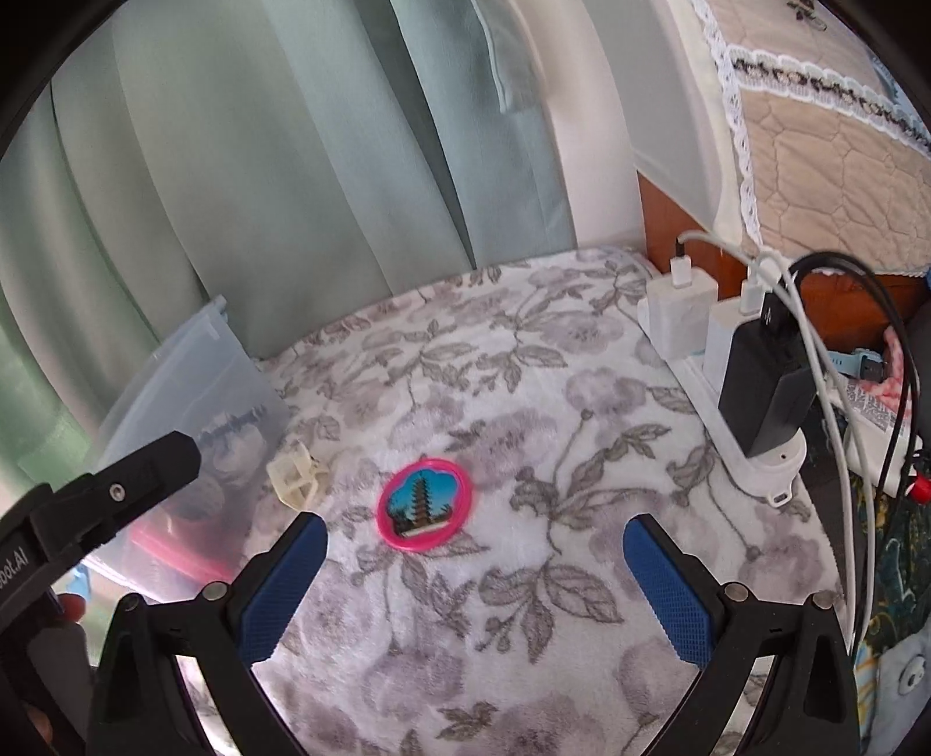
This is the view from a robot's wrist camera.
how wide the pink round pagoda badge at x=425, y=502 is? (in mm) approximately 73 millimeters
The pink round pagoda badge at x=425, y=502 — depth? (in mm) approximately 239 millimeters
